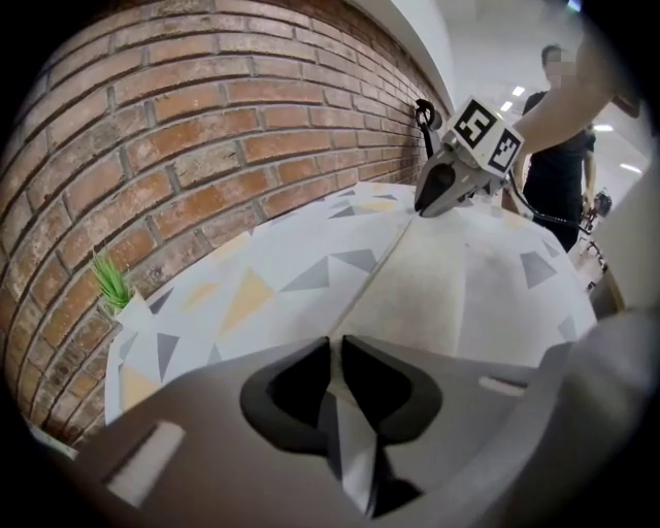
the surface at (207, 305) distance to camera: 0.16 meters.
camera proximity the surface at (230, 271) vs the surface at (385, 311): The surface at (385, 311).
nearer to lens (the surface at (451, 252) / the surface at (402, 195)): The surface at (451, 252).
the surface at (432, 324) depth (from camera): 0.12 meters.
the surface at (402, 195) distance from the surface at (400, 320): 0.36 meters.
